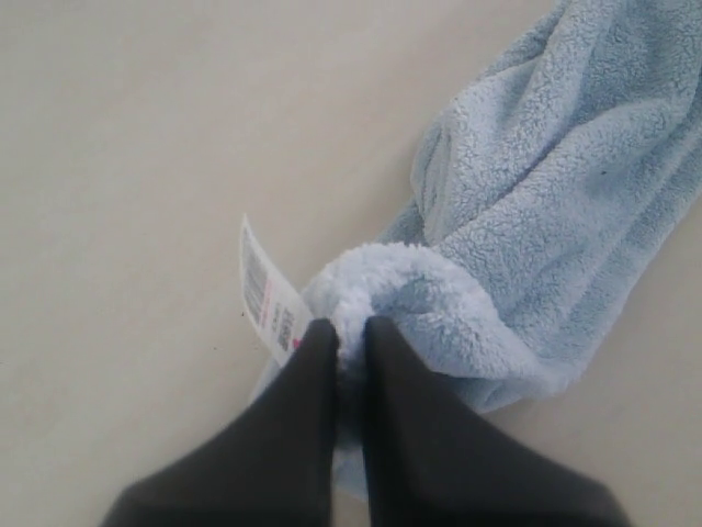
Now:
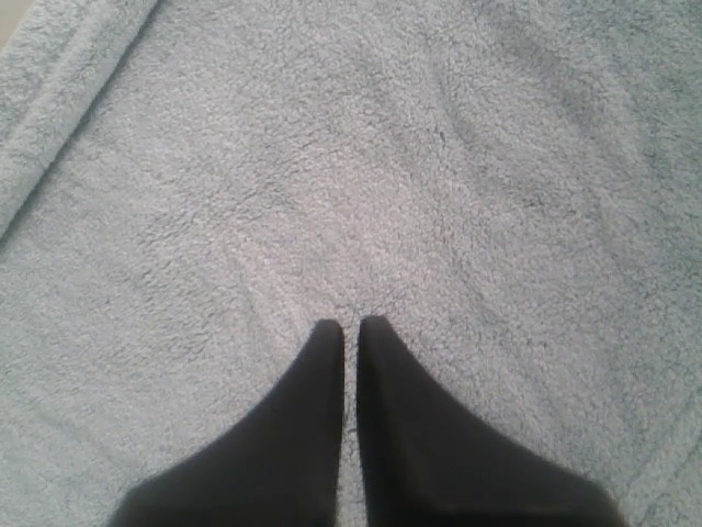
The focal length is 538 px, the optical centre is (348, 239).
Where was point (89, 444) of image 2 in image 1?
[201, 307]
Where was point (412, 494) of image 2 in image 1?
on the gripper
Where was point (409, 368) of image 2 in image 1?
on the gripper
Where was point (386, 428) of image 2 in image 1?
on the gripper
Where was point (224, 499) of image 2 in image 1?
on the gripper
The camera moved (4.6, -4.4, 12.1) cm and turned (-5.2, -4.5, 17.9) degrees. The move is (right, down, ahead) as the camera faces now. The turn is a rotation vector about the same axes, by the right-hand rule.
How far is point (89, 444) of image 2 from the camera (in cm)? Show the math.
In image 1: (201, 307)
Lens distortion: small
With the camera's turn undone = (201, 307) rotated by (5.2, 4.5, -17.9) degrees = (266, 292)
Disparity in x = 266 - 89 = 177 px
Pixels from centre = 266 - 348 = -82 px
Depth = (focal length · move right - pixels from centre · move ahead) / disparity = (538 · 4.6 - (-82) · 12.1) / 177 = (2474.8 - (-992.2)) / 177 = 3467 / 177 = 19.6 cm
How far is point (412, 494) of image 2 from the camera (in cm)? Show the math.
In image 1: it moves with the camera, so can't triangulate
Estimated depth ≈ 5.3 cm
